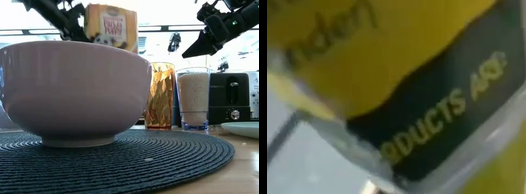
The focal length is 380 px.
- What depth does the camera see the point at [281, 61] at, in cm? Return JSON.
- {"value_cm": 4.8}
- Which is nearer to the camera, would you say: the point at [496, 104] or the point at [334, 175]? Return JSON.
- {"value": "point at [496, 104]"}
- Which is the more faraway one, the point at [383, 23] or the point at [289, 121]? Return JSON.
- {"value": "point at [289, 121]"}
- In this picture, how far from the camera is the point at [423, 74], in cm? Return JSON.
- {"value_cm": 5.3}
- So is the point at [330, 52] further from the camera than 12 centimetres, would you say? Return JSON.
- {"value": false}
